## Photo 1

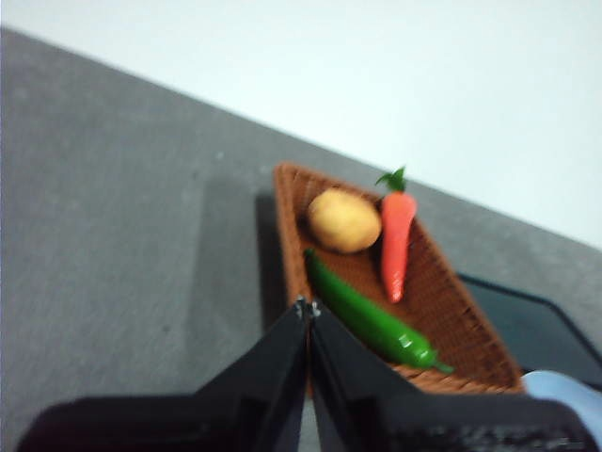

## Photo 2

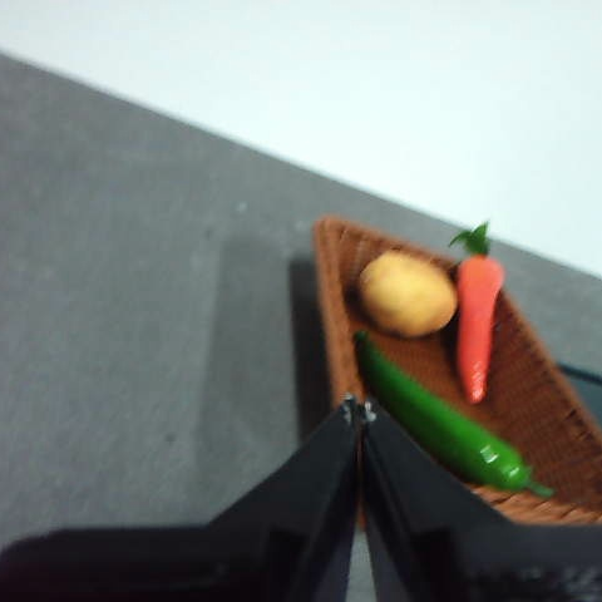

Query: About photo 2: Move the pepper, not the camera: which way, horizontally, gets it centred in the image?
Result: left
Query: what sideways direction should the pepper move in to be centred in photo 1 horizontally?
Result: left
